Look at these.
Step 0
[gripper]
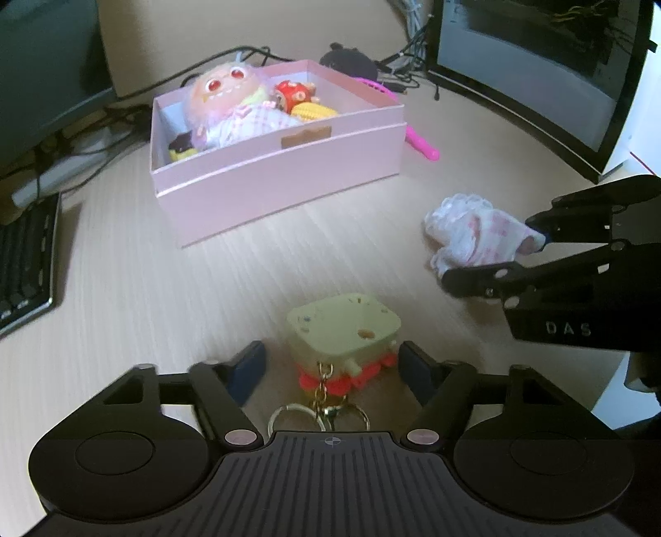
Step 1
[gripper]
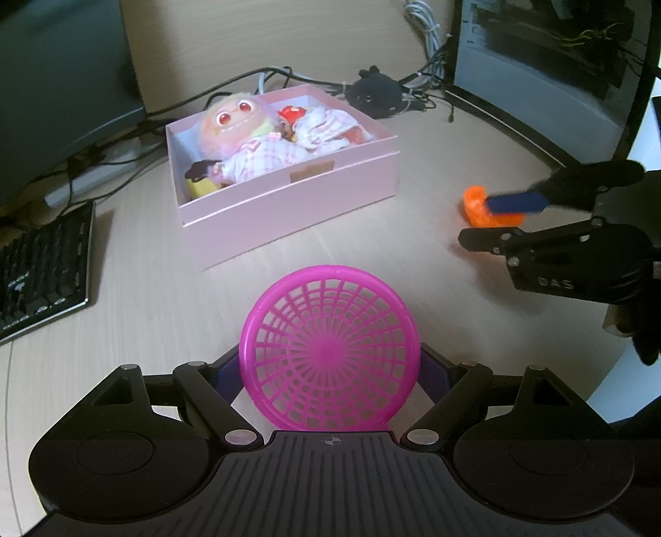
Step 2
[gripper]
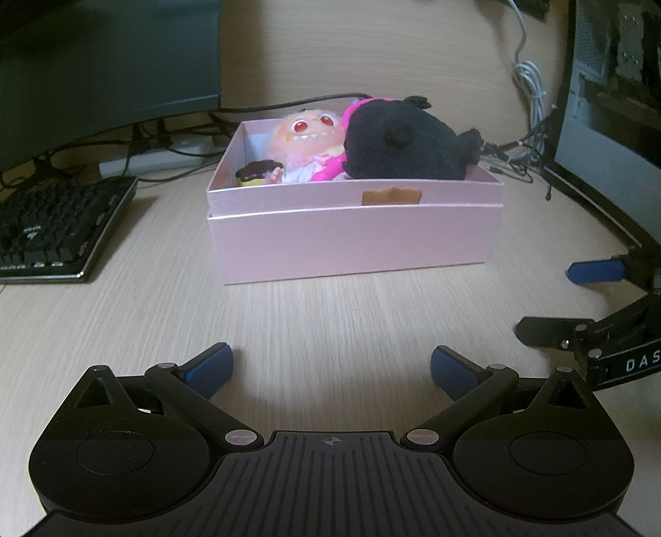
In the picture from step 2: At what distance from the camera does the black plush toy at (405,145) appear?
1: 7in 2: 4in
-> 1
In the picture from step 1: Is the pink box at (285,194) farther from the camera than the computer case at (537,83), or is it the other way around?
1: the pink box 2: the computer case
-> 2
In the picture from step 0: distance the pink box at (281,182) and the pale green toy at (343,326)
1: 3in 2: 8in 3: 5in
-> 3
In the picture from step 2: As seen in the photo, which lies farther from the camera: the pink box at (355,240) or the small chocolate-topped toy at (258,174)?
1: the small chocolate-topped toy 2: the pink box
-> 1
